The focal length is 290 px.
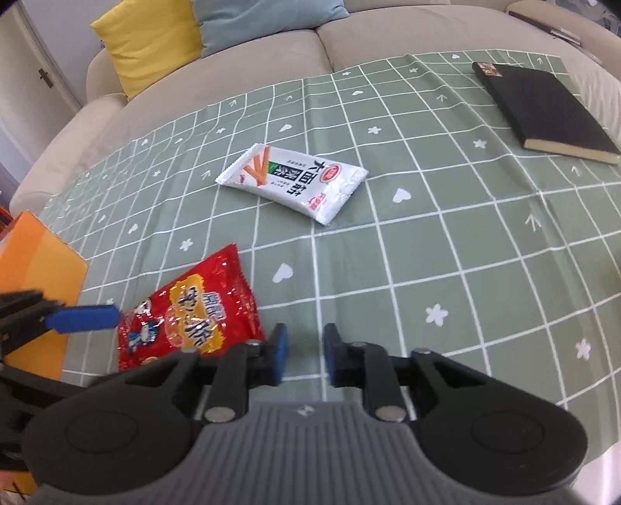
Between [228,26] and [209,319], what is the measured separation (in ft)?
2.777

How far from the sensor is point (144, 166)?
385 millimetres

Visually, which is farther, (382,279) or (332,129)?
(332,129)

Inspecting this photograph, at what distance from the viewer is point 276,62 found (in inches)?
18.45

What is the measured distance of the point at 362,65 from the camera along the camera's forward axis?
37.9 centimetres

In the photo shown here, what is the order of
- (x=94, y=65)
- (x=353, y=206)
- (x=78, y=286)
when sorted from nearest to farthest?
1. (x=353, y=206)
2. (x=78, y=286)
3. (x=94, y=65)

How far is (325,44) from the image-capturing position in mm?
504

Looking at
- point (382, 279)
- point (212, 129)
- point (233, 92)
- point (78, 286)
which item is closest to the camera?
point (382, 279)

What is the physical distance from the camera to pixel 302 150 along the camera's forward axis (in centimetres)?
27.9

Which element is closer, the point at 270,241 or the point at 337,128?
the point at 270,241

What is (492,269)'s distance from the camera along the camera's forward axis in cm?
16.1

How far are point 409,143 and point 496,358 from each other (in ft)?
0.652

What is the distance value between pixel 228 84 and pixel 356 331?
0.518m

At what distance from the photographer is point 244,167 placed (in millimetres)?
270

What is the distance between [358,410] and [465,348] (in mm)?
118

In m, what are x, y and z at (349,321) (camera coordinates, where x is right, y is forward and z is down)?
(0.026, 0.173, 0.036)

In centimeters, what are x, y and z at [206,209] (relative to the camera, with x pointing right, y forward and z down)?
(-9.8, 27.0, -5.1)

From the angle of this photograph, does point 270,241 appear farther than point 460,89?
No

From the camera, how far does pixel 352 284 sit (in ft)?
0.606

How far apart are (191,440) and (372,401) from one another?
4.1 centimetres

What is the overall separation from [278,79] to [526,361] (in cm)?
50.9

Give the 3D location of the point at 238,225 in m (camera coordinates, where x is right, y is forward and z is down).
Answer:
(-0.058, 0.242, -0.031)

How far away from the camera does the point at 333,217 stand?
215 mm
